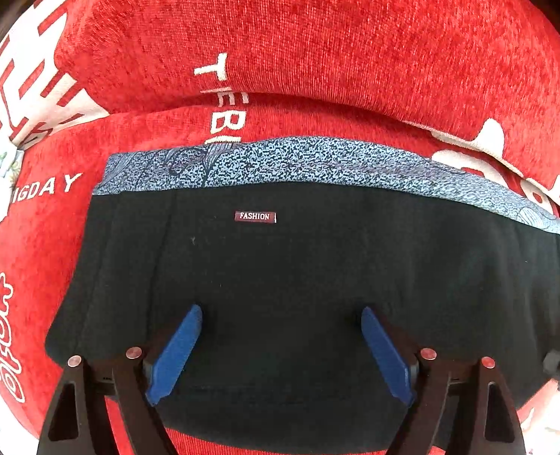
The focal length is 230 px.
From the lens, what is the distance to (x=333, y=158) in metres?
0.14

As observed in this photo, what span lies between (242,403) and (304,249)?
0.09 metres

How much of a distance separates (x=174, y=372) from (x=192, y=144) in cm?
18.1

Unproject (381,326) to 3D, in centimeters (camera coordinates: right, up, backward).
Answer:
(4.3, -4.1, -8.5)

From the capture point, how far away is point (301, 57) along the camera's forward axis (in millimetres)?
141

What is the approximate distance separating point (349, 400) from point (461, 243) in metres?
0.12

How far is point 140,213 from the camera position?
0.431 feet

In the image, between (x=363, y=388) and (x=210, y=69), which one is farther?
(x=210, y=69)

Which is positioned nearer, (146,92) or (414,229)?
(414,229)

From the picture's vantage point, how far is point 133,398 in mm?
43

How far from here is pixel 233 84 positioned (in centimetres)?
17.2

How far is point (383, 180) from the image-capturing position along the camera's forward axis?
0.13 m

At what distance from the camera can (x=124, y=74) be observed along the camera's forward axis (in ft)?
0.53

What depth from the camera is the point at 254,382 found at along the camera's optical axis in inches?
3.84

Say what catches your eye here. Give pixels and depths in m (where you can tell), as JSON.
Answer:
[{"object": "red sofa seat", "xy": [46, 268]}, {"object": "blue-grey patterned waistband", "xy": [317, 163], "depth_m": 0.134}, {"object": "black pants", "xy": [317, 279], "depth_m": 0.115}, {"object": "red back cushion", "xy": [317, 54], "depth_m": 0.137}]

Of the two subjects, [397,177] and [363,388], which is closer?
[363,388]

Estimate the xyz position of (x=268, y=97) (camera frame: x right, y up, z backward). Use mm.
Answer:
(-11, 128, -202)
